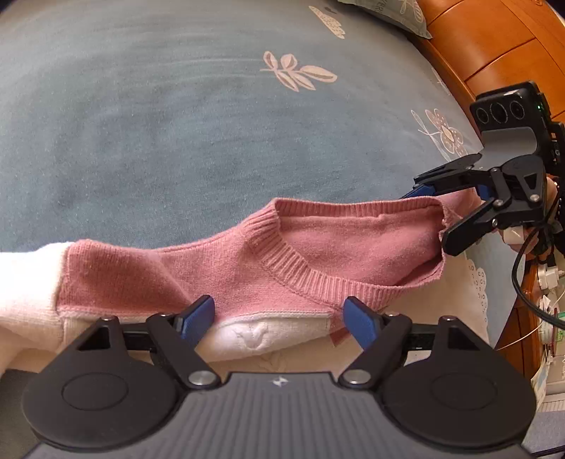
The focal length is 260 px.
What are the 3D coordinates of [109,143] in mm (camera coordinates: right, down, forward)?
(-135, -75, 168)

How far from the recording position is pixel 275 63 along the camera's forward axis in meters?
0.28

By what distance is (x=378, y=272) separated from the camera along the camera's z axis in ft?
0.67

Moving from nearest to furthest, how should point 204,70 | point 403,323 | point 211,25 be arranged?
1. point 403,323
2. point 204,70
3. point 211,25

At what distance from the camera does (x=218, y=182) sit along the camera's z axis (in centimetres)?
20.1

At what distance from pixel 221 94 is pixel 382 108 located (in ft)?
0.86

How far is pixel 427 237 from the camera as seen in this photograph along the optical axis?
0.21 metres

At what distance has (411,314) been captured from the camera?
245 millimetres

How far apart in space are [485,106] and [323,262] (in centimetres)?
22.7

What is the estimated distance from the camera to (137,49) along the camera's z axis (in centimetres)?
20.2

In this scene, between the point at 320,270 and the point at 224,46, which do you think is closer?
the point at 320,270

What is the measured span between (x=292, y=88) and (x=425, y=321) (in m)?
0.31

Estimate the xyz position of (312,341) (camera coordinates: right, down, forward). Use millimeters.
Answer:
(25, 79, 189)

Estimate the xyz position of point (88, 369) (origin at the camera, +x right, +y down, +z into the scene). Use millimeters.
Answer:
(-52, 36, 51)

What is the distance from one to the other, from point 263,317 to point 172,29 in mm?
345

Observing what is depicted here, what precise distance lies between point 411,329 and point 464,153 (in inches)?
23.76

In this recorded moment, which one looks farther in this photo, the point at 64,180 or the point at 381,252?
the point at 381,252

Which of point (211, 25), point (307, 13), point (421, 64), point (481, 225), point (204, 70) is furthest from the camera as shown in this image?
point (421, 64)

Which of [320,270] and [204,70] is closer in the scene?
[320,270]

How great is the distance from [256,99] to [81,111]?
17.5cm

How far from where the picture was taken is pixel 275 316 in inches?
6.05

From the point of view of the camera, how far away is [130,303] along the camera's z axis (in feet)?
0.36

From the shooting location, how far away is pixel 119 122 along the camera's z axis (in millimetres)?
176
